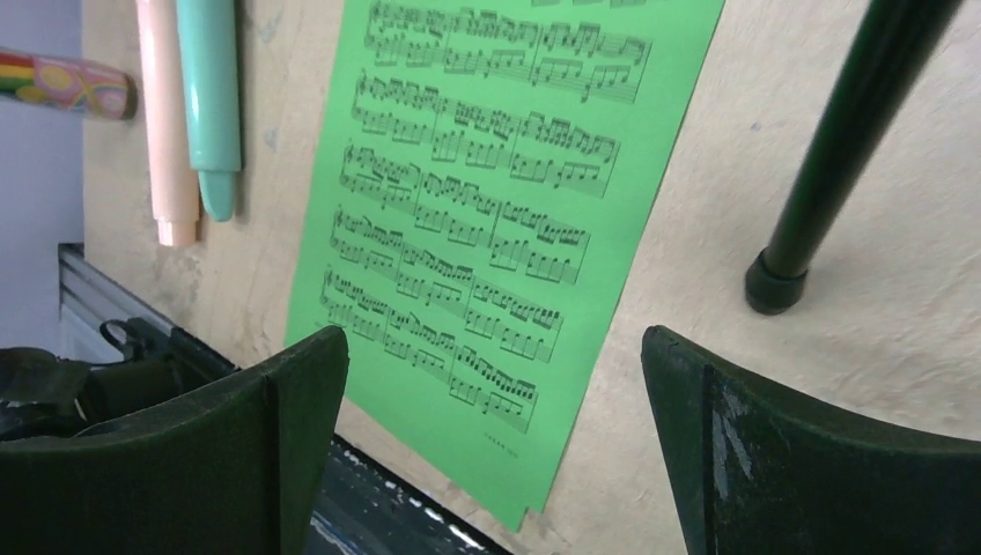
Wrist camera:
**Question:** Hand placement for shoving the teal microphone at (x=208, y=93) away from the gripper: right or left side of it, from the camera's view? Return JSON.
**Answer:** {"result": "right"}

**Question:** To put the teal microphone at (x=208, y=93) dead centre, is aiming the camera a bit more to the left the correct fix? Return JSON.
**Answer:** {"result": "yes"}

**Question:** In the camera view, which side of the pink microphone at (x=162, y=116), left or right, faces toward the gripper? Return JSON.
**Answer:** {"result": "right"}

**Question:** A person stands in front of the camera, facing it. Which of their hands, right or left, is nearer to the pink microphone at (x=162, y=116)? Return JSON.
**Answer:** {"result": "right"}

